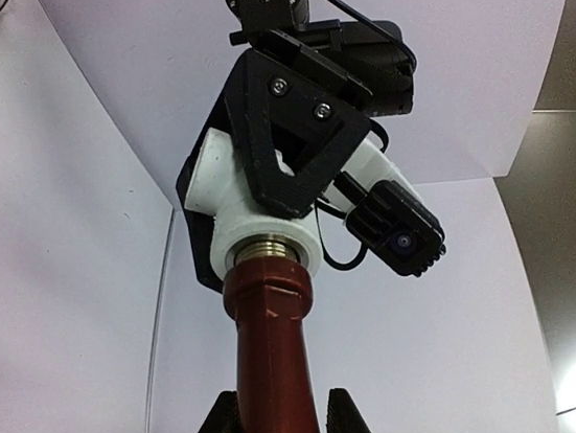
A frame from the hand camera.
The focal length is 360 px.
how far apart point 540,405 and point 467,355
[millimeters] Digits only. 223
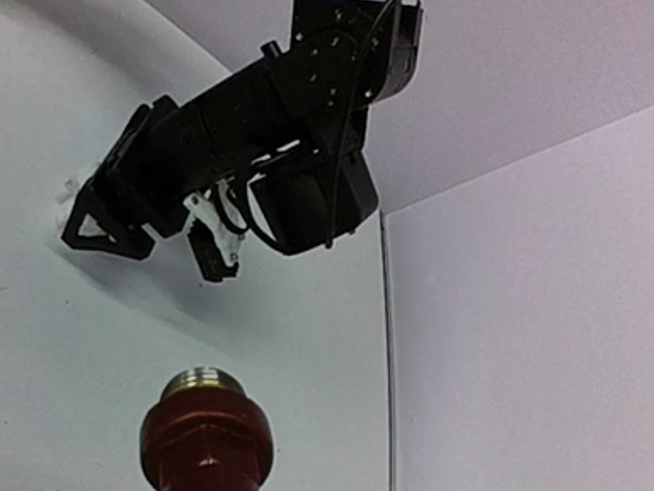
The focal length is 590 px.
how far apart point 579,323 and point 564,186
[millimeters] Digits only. 234
